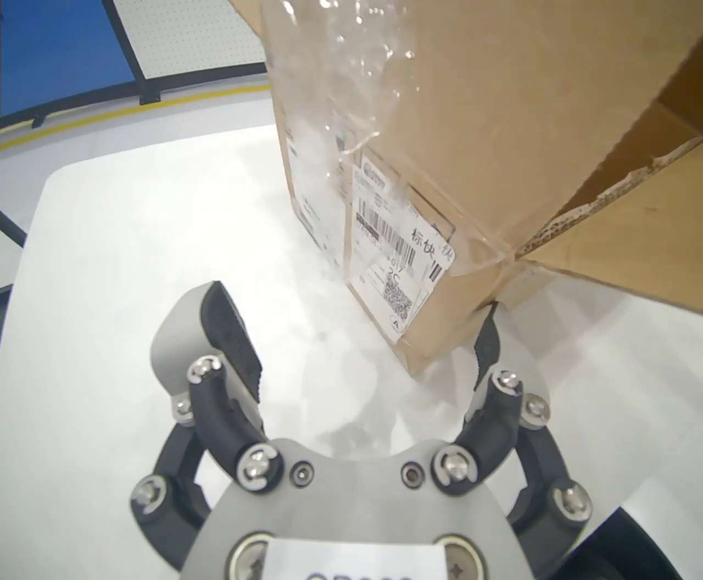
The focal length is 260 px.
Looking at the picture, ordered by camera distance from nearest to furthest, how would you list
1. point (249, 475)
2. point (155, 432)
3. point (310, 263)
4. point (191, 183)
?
point (249, 475), point (155, 432), point (310, 263), point (191, 183)

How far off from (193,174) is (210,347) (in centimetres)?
35.4

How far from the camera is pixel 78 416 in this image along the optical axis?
19.1cm

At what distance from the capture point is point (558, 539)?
6.1cm

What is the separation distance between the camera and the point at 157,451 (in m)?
0.184

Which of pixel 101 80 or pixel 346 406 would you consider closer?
pixel 346 406

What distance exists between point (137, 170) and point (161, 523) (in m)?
0.435

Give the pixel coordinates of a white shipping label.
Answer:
(402,247)

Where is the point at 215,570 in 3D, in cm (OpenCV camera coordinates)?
(-2.8, 5.6, 4.7)

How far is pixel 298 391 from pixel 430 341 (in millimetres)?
115

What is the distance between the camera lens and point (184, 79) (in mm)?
1702

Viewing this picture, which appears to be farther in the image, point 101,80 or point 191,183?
point 101,80

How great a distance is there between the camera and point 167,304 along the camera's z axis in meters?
0.246

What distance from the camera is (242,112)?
5.253 ft

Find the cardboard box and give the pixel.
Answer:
(494, 110)

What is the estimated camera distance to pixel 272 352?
229 millimetres

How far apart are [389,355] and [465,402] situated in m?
0.072

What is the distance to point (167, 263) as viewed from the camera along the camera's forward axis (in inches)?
10.58

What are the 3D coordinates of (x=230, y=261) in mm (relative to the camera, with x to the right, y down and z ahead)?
(-135, -31, 276)
